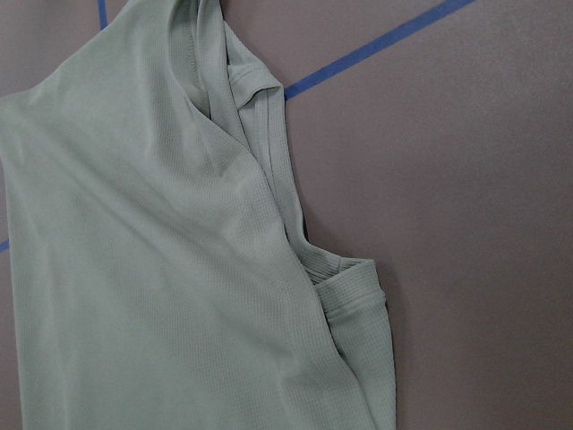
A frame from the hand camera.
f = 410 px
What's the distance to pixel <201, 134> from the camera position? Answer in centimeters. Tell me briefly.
It's 31.6 cm away.

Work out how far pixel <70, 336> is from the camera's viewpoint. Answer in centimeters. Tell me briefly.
36.1 cm or so.

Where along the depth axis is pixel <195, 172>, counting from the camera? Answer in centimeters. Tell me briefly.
Estimated at 32.2 cm.

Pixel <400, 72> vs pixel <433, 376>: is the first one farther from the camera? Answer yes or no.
yes

